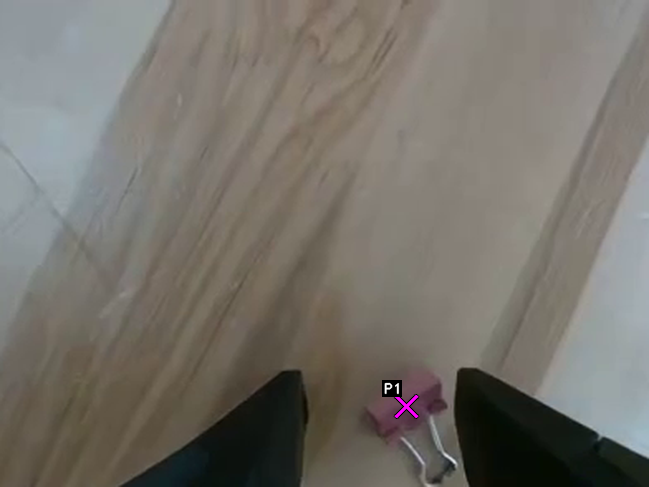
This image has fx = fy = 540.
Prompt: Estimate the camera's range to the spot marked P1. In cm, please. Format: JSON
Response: {"answer_cm": 11}

